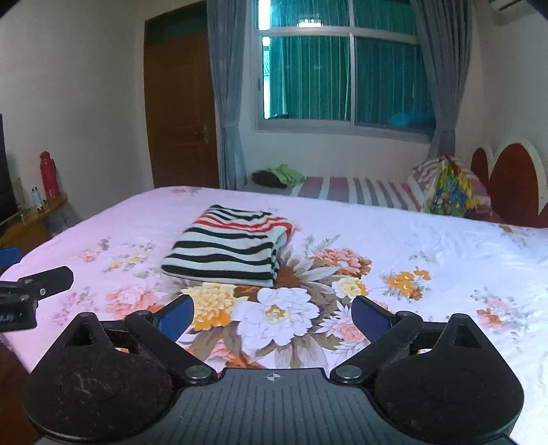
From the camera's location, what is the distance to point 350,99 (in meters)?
2.005

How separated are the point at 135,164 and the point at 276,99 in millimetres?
1533

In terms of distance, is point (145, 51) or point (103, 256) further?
point (145, 51)

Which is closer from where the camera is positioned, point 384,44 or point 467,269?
point 467,269

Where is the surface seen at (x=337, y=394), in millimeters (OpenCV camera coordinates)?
(16, 35, 51)

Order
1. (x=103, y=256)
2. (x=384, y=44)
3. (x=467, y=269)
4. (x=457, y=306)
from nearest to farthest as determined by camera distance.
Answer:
(x=457, y=306) → (x=467, y=269) → (x=103, y=256) → (x=384, y=44)

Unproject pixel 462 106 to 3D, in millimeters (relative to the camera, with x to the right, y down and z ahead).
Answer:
(1693, -1164, 1515)

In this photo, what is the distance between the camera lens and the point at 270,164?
237.9cm

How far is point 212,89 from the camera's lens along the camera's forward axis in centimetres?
206.9

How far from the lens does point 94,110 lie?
1688 mm

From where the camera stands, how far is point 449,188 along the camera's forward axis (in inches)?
51.59

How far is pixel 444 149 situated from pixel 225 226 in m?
2.169

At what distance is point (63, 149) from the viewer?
150.6cm

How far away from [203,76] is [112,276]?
2.247 metres

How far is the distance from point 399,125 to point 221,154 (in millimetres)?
1697

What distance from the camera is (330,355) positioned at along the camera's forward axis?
309 millimetres

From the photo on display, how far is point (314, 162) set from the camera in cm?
226.9

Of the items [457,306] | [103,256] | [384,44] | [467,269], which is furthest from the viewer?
[384,44]

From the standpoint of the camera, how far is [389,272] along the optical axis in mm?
452

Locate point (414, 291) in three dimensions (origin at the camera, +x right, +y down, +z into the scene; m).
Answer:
(0.263, 0.089, 0.399)

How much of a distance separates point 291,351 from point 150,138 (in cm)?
267.5

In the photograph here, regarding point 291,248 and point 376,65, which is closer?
point 291,248

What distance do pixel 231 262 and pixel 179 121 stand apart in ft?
7.562
